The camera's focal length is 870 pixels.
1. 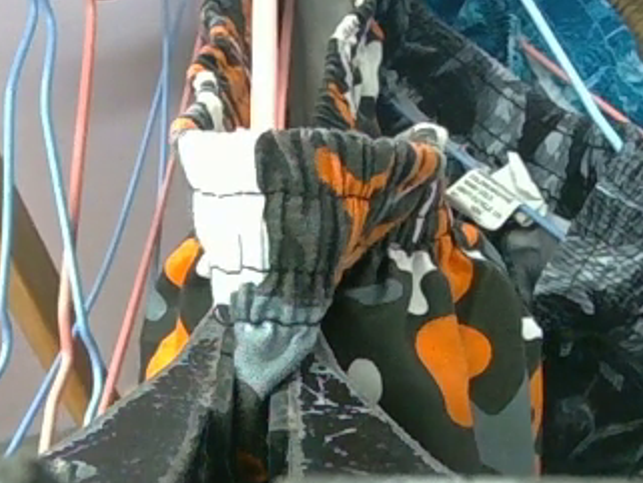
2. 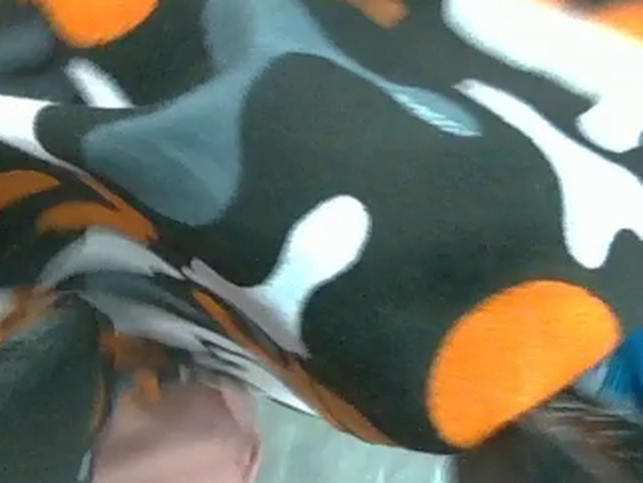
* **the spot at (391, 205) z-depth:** 111 mm.
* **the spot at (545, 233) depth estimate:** 113 mm.
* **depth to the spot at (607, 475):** 77 mm.
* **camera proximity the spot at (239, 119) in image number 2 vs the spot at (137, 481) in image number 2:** The spot at (239, 119) in image number 2.
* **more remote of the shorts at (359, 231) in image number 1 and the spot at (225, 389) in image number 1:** The shorts at (359, 231) in image number 1.
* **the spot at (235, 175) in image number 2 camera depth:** 113 mm.
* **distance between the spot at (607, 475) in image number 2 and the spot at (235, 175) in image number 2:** 59 mm.
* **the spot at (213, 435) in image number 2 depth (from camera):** 310 mm.
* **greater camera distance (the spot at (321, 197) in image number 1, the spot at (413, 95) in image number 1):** The spot at (413, 95) in image number 1.
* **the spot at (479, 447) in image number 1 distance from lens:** 183 mm.
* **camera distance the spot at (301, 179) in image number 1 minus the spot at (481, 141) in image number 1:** -325 mm.
